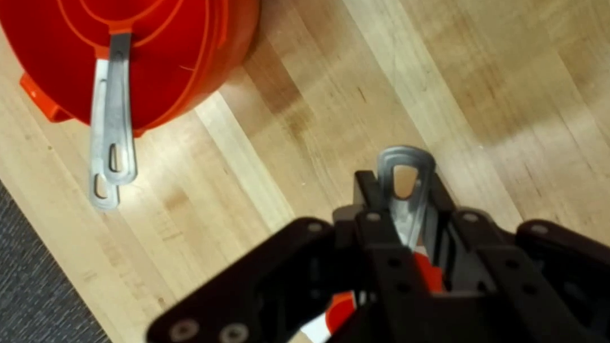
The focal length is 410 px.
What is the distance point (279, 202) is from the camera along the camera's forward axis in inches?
11.61

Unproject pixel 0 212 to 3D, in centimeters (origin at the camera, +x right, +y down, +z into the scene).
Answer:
(-171.1, 23.2, 243.4)

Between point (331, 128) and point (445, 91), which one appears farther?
point (331, 128)

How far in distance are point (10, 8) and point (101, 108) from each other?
7.5 centimetres

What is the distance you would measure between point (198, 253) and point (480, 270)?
280 mm

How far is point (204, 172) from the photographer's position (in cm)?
31.4

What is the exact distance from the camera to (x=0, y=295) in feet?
9.01

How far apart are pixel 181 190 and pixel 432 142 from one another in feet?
0.65

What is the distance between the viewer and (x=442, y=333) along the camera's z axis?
0.242 ft

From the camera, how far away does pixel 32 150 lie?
0.39m

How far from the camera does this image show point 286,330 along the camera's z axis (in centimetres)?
11.0

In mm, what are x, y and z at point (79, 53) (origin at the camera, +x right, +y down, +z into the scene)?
(-128, -68, 242)

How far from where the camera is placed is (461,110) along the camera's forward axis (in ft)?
0.73

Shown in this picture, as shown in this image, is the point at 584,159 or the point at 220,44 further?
the point at 584,159

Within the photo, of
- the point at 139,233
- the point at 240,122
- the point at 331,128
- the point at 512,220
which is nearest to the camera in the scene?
the point at 512,220

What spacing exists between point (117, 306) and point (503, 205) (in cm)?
37.0

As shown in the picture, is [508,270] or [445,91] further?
[445,91]

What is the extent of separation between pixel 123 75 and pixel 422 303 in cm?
18.1

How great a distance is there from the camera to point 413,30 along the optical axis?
0.722 feet

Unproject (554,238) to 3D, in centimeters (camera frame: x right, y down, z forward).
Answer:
(7.0, 1.9, 11.3)

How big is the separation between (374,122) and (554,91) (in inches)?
3.78

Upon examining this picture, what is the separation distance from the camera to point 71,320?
2.50 metres

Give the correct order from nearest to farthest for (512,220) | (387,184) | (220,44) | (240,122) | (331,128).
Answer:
(387,184) < (220,44) < (512,220) < (331,128) < (240,122)
